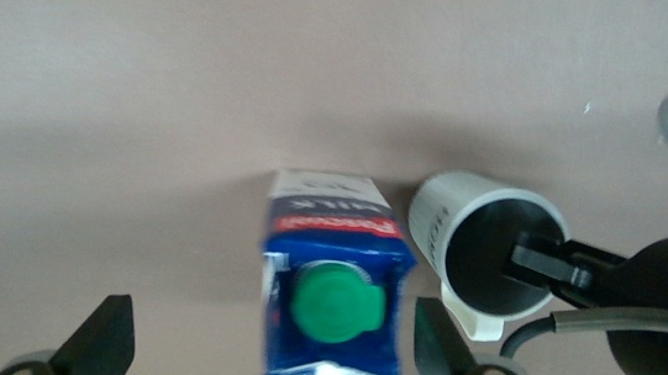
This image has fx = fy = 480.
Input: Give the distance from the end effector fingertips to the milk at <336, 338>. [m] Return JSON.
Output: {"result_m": 0.038}
